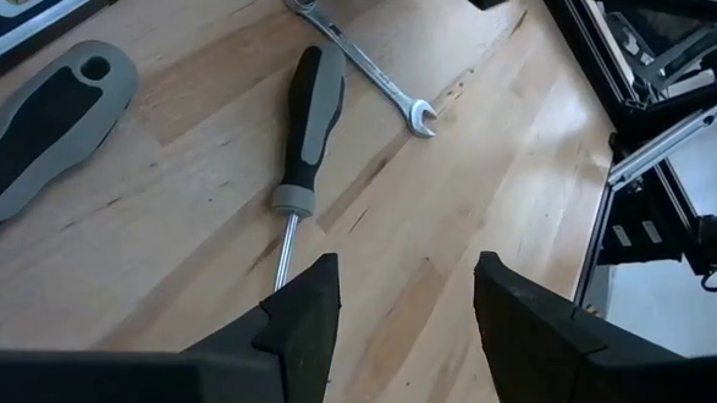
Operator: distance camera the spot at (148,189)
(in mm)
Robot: 179 millimetres or so.
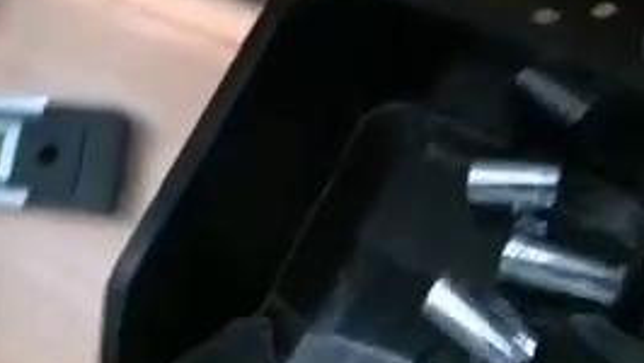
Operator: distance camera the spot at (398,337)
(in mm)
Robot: 188 millimetres or so.
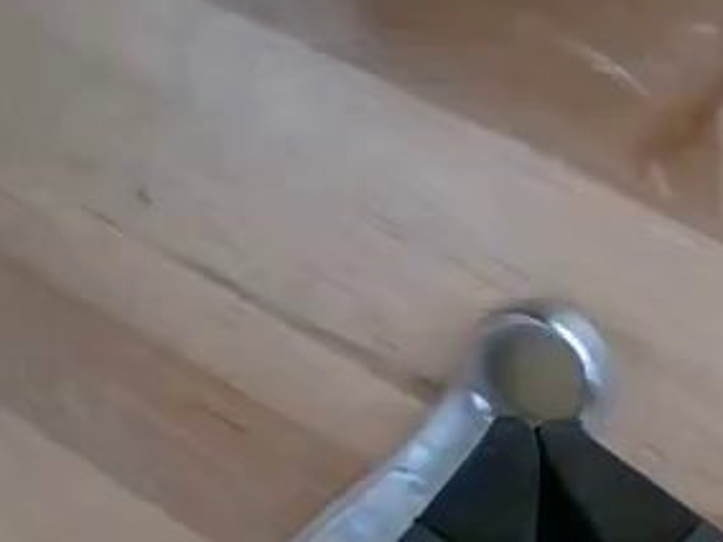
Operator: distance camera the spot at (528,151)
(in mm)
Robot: 126 millimetres or so.
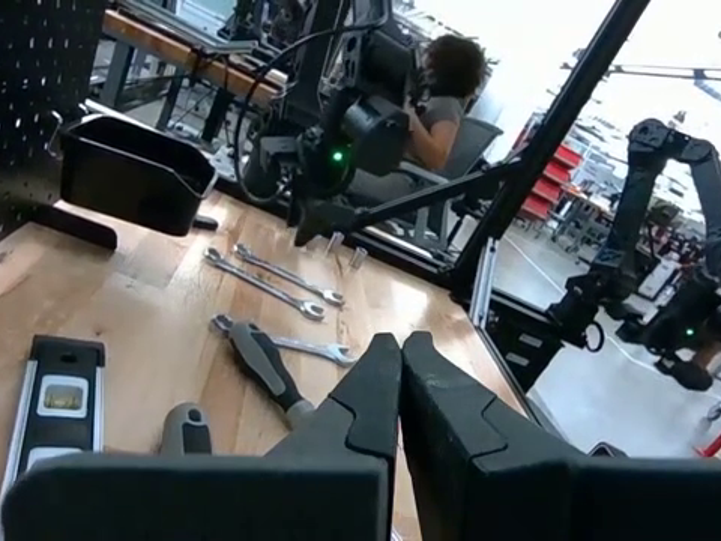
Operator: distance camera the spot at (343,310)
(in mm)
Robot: 567 millimetres or so.
